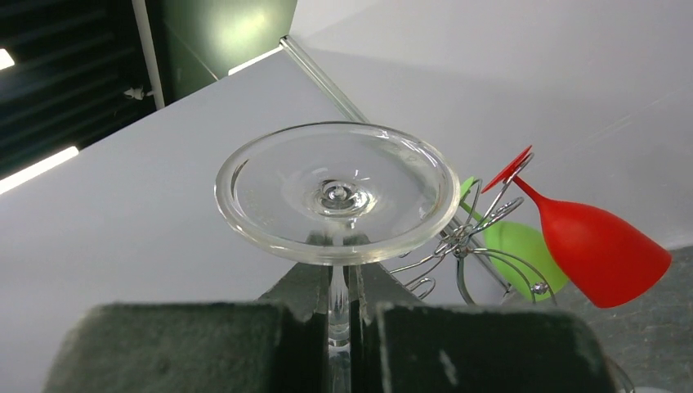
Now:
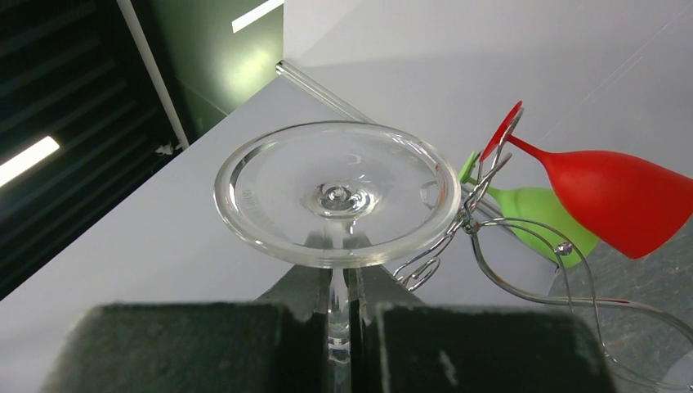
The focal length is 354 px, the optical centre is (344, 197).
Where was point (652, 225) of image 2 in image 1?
[622, 283]
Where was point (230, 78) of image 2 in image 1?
[224, 36]
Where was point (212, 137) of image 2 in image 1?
[198, 100]
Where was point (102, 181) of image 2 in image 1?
[58, 112]
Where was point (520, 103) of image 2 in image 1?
[530, 147]
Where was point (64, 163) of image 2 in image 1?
[20, 81]
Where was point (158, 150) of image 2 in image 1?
[128, 92]
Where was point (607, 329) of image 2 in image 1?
hidden
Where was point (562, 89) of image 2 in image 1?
[553, 133]
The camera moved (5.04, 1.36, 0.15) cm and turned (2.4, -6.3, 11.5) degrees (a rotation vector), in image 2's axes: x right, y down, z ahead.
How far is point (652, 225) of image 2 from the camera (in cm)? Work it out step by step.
In image 1: (622, 283)
Lens distortion: small
Without the rotation = (622, 283) rotated by (-2.4, 6.3, -11.5) degrees = (709, 241)
Shift in x = 709 - 652 = 57 px
Pixels from centre = 709 - 344 = 365 px
Depth = (focal length × move right - pixels from centre × move ahead) / shift = (354 × 5.04 - 365 × 0.15) / 57 = (1784.16 - 54.75) / 57 = 1729.41 / 57 = 30.3 cm
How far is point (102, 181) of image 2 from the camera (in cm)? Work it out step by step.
In image 1: (58, 112)
Lens distortion: small
Without the rotation = (58, 112) rotated by (-2.4, 6.3, -11.5) degrees = (110, 183)
Shift in x = 110 - 102 = 8 px, too small to triangulate
Depth by eye ≈ 223.6 cm
